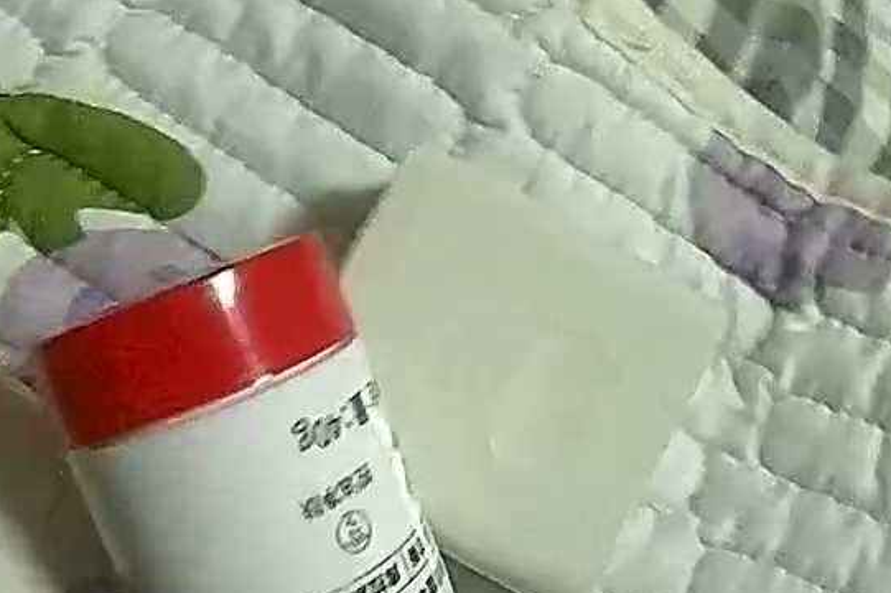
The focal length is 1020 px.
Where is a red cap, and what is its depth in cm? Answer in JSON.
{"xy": [183, 348], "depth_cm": 9.4}
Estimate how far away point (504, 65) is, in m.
0.155
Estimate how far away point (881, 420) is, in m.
0.145
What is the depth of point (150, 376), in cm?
9.4
